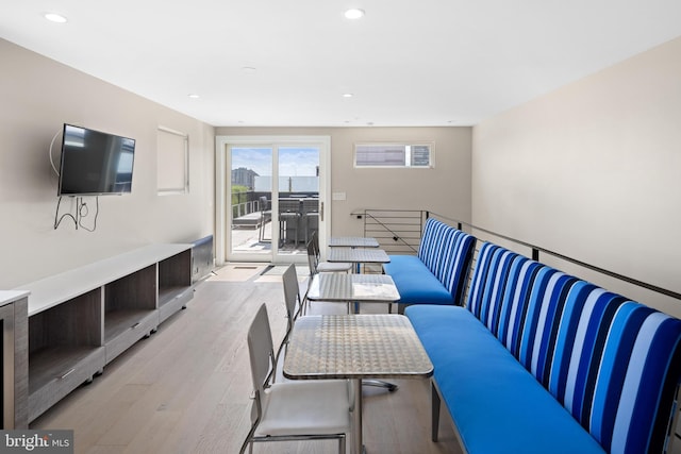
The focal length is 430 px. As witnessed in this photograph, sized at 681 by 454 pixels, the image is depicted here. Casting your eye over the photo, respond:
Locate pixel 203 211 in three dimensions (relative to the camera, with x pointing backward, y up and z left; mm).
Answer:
(-6297, 232, 1986)

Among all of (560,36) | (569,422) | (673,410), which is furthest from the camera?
(560,36)

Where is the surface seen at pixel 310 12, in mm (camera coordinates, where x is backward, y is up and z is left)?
(-2357, 1169, 165)

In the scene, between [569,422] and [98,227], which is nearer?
[569,422]

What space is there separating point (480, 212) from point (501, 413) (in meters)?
4.99

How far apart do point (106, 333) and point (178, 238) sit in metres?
2.30

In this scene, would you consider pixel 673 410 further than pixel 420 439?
No

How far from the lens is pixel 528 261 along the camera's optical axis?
2326 mm

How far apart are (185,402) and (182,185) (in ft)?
11.8

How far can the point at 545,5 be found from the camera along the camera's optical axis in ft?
7.38

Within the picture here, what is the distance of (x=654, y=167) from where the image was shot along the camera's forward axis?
112 inches

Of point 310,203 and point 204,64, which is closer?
point 204,64

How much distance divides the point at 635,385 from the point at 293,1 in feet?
7.23

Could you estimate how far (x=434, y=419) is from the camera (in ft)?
7.16

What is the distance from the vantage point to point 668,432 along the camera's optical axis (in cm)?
130

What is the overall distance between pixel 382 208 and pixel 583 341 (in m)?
5.10

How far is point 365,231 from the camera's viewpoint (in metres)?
6.73

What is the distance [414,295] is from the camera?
3270 millimetres

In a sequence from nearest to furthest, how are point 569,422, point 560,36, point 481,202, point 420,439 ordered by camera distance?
1. point 569,422
2. point 420,439
3. point 560,36
4. point 481,202

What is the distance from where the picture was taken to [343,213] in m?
6.71

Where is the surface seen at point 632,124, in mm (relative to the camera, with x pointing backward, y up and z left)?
(-3049, 718, -2054)

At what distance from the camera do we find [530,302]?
2107mm

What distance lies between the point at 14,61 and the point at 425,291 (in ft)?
10.5
